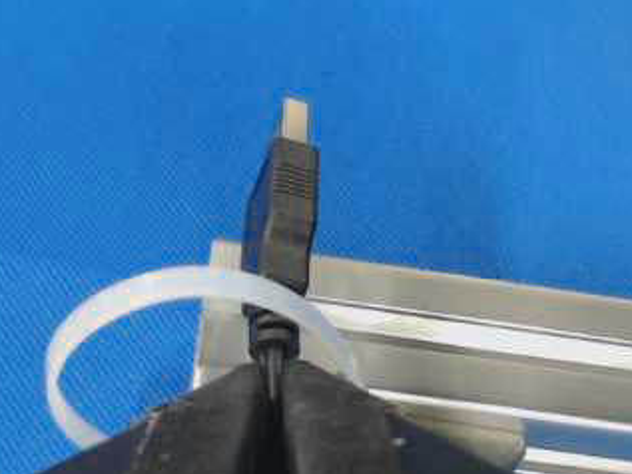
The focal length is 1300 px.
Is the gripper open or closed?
Closed
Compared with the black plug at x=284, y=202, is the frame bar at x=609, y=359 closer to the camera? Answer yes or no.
no
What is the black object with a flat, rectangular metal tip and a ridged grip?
It is a USB connector at the end of a cable.
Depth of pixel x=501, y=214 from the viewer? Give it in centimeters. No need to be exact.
approx. 29 centimetres
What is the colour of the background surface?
Blue
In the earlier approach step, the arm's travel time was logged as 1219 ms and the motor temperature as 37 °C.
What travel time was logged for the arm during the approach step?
The logged travel time was 1219 ms.
